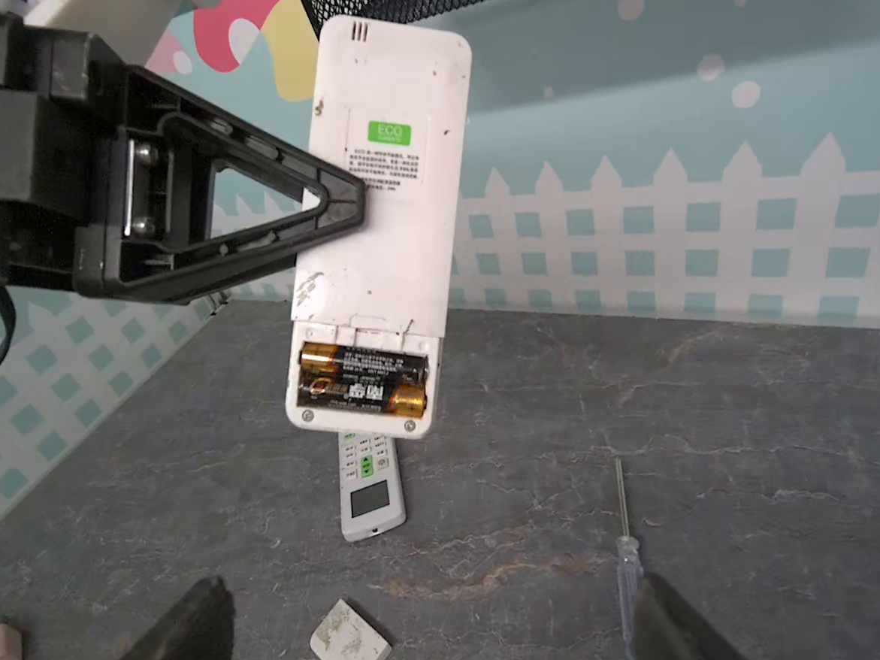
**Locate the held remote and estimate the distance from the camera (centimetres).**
(386, 236), 17.7 centimetres

